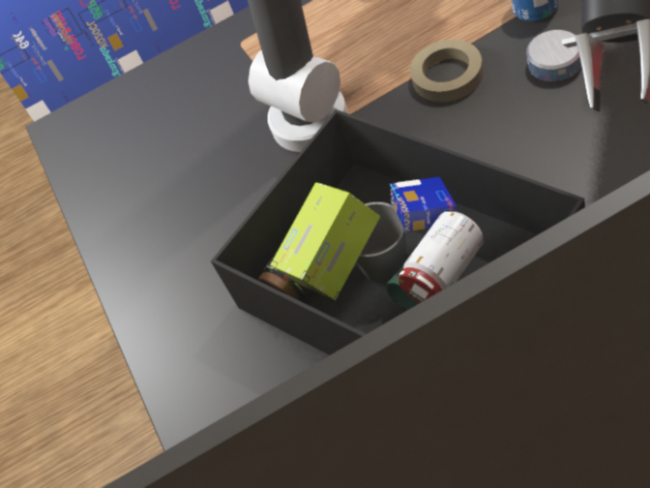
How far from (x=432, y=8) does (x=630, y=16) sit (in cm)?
70.8

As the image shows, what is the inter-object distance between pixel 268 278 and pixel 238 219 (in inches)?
7.89

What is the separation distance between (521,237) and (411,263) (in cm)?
22.5

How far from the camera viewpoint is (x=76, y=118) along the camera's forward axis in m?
1.821

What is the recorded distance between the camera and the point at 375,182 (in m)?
1.552

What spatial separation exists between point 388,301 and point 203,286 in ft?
0.945

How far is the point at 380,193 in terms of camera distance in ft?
5.044

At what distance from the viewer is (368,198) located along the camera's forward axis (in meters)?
1.538

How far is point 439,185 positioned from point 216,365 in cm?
39.8

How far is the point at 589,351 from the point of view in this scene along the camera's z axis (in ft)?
3.281

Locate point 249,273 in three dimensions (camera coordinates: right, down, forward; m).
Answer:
(-0.108, 0.042, 1.464)

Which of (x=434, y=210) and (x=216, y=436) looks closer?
(x=216, y=436)

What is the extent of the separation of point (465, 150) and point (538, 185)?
0.241 meters

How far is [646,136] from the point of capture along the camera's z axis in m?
1.477

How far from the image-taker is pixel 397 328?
2.761ft

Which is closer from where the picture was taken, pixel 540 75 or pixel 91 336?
pixel 540 75

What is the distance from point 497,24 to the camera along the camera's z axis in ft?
5.536

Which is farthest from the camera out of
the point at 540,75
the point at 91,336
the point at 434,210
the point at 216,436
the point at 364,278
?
the point at 91,336

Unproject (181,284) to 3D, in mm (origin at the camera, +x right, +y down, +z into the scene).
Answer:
(-215, 60, 1537)

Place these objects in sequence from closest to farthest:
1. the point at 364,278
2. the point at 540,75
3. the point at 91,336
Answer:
the point at 364,278
the point at 540,75
the point at 91,336

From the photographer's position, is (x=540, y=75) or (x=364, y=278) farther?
(x=540, y=75)

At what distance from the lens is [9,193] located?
2825 millimetres

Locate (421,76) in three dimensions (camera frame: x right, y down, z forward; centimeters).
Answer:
(15.3, -26.7, 162.9)
